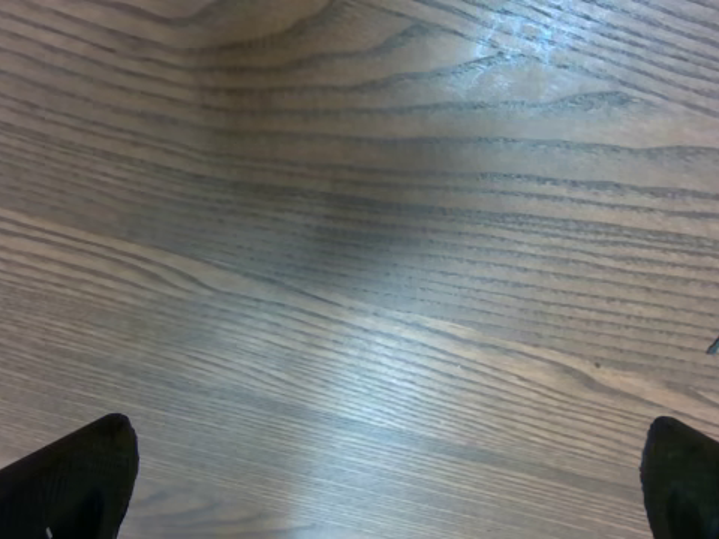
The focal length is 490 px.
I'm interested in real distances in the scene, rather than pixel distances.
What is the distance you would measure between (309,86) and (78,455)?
15.4 centimetres

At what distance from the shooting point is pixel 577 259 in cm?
21.5

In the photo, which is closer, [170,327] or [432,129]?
[432,129]

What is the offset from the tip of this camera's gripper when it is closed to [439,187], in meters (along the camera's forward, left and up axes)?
(0.111, -0.030, 0.069)

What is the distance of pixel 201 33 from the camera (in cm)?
18.7

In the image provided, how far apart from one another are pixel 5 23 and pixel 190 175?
85 millimetres

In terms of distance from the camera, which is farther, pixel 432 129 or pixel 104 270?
pixel 104 270

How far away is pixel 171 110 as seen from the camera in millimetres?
200

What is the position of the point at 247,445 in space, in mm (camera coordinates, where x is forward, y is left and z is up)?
(278, 63, -100)

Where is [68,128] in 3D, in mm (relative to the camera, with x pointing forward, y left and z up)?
(206, 121, 59)

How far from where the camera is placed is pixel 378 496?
290 millimetres

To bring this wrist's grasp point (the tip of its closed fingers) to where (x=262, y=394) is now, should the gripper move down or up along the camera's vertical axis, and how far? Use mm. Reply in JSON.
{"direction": "down", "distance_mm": 33}

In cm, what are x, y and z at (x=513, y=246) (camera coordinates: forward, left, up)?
(21.4, -6.9, 1.0)

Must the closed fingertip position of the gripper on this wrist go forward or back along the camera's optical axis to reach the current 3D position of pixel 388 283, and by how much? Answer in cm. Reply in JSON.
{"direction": "forward", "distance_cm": 13.2}

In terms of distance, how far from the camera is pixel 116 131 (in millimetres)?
206

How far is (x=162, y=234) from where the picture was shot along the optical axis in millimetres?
225

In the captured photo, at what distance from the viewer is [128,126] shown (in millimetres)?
205

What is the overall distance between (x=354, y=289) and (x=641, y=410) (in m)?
0.167

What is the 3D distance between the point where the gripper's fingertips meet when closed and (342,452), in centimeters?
19.4

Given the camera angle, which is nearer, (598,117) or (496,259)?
(598,117)

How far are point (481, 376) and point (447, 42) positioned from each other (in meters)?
0.157

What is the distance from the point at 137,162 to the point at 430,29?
133mm

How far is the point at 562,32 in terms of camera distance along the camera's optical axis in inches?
6.95

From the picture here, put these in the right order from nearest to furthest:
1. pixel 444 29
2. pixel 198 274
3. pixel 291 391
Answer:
1. pixel 444 29
2. pixel 198 274
3. pixel 291 391

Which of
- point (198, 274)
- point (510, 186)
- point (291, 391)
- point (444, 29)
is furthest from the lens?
point (291, 391)

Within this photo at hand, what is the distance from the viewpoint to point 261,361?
252 mm
